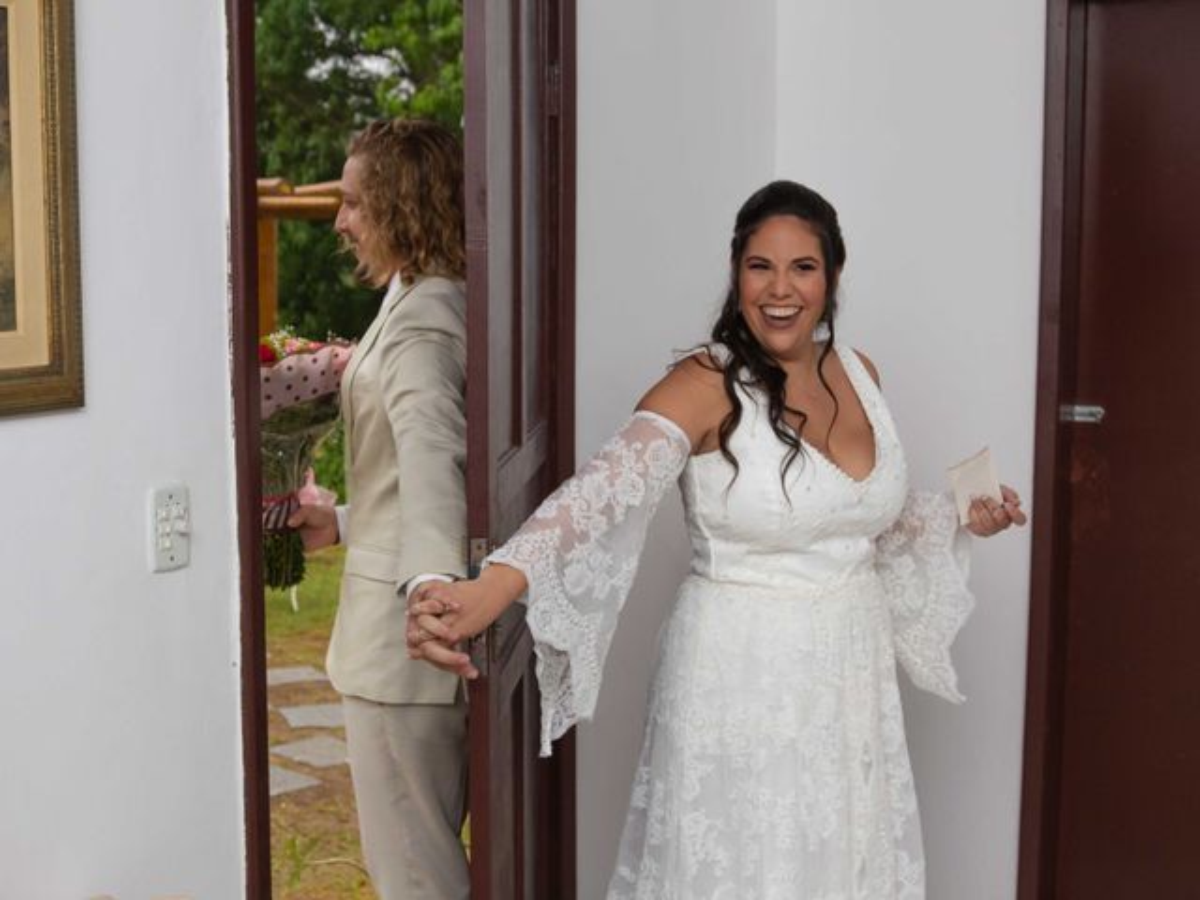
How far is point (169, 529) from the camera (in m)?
2.324
